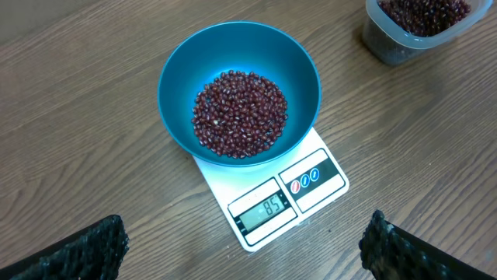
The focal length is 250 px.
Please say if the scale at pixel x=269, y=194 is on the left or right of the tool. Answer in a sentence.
That's right.
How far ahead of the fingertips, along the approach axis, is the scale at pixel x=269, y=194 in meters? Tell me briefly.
0.177 metres in the pointing direction.
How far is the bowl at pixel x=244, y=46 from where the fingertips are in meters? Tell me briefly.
Close to 0.265 metres.
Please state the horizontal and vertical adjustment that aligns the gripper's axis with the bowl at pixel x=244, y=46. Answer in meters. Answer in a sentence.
In the end effector's frame, pointing the fingers straight at the bowl at pixel x=244, y=46 calls for a shift of 0.007 metres to the left and 0.040 metres up.
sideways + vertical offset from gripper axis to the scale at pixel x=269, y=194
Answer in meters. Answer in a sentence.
Move the gripper 0.025 metres to the right and 0.123 metres down.
